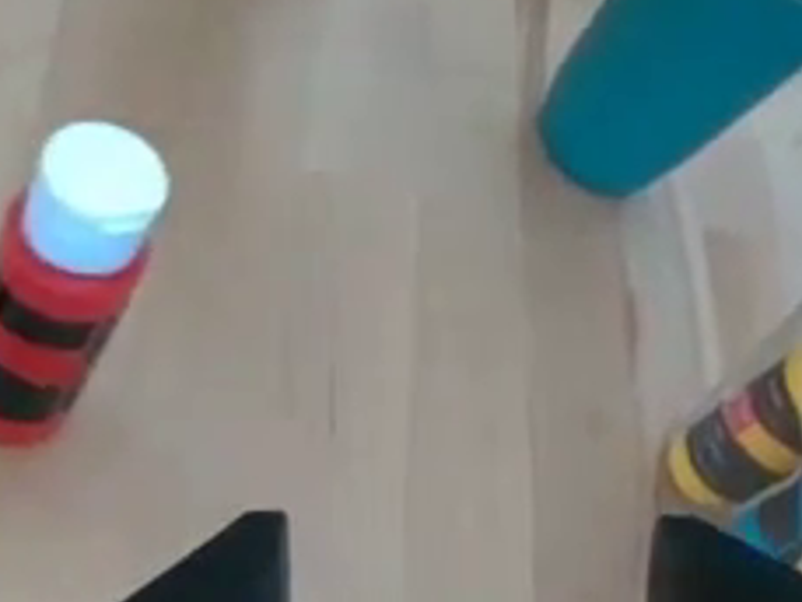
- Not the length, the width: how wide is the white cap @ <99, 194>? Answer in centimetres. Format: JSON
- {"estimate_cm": 2.5}
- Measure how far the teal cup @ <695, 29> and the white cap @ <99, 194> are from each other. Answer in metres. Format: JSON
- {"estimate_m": 0.257}
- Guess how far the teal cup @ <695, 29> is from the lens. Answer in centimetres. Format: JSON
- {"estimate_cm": 40.9}
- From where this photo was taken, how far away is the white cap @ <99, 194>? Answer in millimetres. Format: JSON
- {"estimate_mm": 239}
